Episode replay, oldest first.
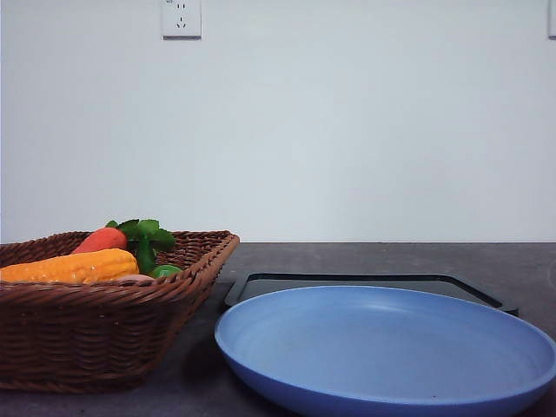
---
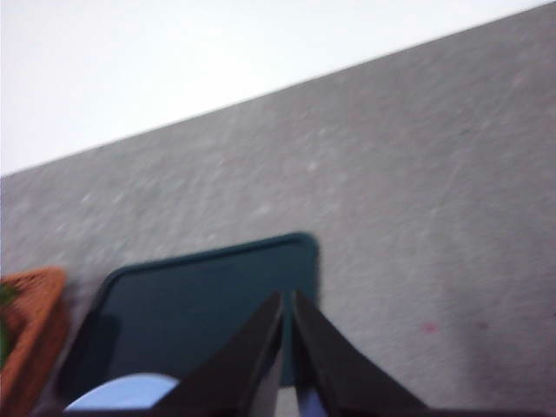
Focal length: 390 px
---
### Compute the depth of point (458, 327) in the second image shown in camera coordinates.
Its depth is about 11.9 in.

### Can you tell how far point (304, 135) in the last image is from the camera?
I'd estimate 23.2 in.

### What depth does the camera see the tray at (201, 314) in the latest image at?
15.4 in or so.

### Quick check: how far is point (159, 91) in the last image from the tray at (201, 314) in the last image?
I get 20.9 in.

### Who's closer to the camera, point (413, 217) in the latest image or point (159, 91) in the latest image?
Closer: point (413, 217) in the latest image

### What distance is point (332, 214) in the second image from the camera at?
Looks like 17.4 in.

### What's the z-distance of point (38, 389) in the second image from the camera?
Around 15.3 in.

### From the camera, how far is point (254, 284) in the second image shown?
It's roughly 15.6 in from the lens.

